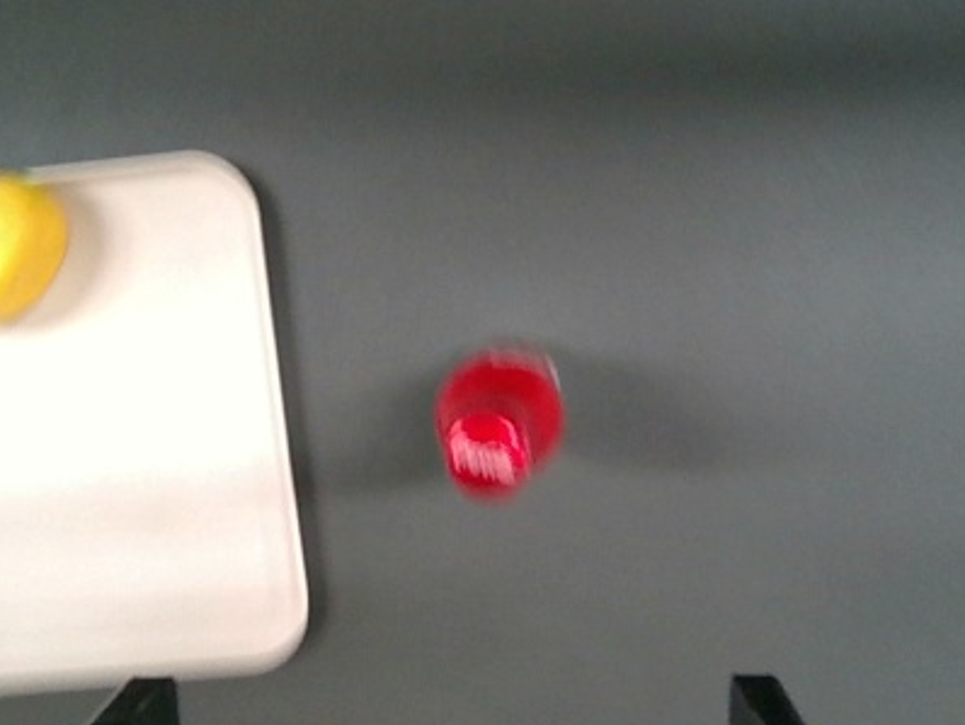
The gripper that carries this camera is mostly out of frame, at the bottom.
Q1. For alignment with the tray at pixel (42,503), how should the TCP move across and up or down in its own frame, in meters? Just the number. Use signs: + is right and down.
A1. [-0.23, 0.05]

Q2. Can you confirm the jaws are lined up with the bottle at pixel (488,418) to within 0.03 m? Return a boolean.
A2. True

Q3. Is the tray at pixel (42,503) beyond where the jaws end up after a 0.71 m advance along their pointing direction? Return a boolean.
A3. False

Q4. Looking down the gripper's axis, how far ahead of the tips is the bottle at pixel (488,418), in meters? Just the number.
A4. 0.17

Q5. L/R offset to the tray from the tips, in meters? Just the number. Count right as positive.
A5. -0.23

